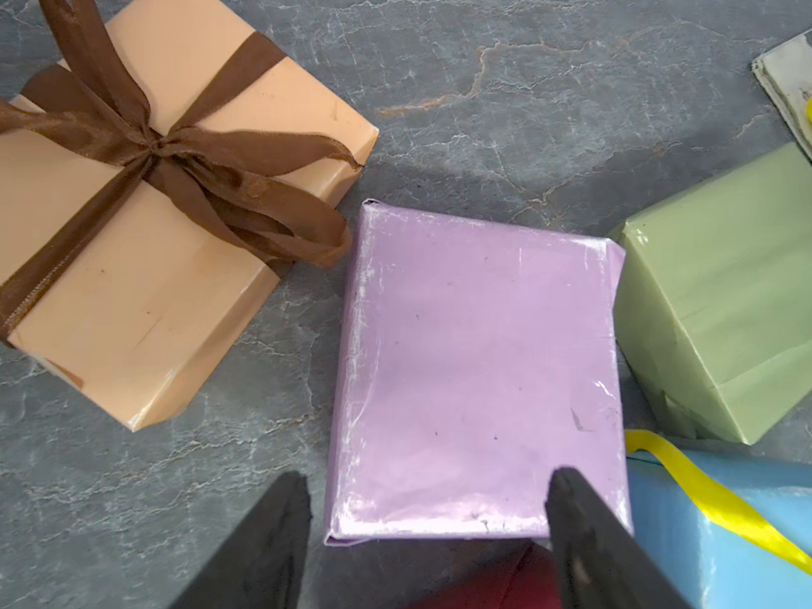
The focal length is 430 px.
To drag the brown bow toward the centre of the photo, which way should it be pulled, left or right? Right.
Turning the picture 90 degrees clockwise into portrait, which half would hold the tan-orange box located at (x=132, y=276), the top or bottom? Top.
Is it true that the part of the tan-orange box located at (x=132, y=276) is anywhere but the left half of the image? No.
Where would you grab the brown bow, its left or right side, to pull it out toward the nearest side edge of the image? Left.
